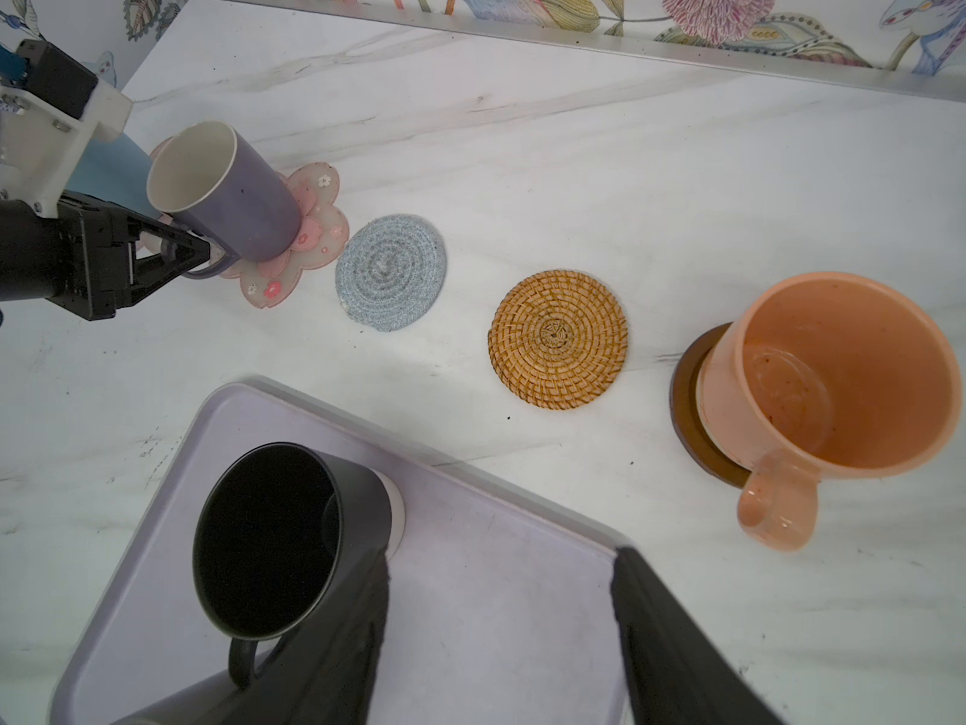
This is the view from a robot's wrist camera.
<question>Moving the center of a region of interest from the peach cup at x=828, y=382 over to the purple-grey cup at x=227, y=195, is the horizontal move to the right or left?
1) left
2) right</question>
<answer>1)</answer>
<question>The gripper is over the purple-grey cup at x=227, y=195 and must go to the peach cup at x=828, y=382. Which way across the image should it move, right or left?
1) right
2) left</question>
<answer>1)</answer>
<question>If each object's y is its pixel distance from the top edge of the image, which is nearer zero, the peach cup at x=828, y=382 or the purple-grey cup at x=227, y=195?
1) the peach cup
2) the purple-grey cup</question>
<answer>2)</answer>
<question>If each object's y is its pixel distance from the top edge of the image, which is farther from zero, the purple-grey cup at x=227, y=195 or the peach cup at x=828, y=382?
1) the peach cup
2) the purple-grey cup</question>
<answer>1)</answer>
